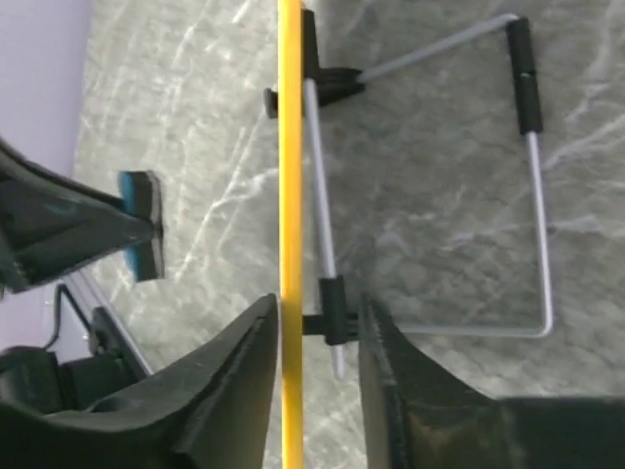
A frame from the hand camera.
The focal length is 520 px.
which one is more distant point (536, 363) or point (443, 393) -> point (536, 363)
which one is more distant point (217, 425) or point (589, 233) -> point (589, 233)
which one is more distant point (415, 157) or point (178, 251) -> point (178, 251)
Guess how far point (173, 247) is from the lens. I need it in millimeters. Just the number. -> 514
